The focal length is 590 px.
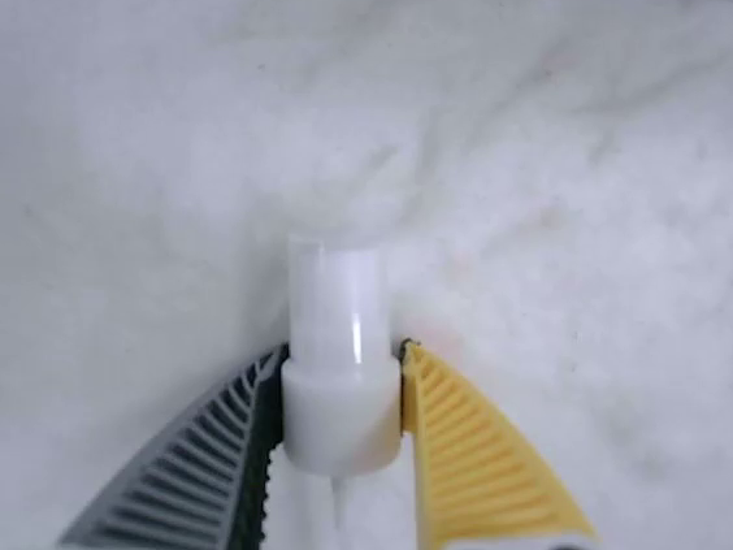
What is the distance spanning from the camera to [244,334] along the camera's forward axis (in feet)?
0.403

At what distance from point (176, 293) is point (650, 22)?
112mm

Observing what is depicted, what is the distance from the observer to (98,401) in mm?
121

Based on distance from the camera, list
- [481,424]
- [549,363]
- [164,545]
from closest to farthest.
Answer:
[164,545] → [481,424] → [549,363]

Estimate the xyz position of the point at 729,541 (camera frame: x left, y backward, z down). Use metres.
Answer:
(-0.093, -0.152, 0.068)

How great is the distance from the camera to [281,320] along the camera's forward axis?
12.3 centimetres

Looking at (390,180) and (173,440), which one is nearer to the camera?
(173,440)

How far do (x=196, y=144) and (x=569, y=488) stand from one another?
0.115m

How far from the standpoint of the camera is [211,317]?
121 mm

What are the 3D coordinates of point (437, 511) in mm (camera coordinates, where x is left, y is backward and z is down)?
(-10, -87, 35)

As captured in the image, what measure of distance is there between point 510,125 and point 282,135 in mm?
47

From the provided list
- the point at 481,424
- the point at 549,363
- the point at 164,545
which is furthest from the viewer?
the point at 549,363

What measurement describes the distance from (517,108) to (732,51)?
49 millimetres

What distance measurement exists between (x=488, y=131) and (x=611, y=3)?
0.116 feet

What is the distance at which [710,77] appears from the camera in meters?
0.126

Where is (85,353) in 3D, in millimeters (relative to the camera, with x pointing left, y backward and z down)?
(57, -119, 16)

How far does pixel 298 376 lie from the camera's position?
0.112m

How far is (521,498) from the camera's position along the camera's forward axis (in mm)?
87

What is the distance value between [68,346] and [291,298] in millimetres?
47

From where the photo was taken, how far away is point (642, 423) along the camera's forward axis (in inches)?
5.55

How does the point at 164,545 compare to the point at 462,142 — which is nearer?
the point at 164,545

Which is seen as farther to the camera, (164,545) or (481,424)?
(481,424)

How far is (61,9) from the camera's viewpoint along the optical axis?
4.16 inches
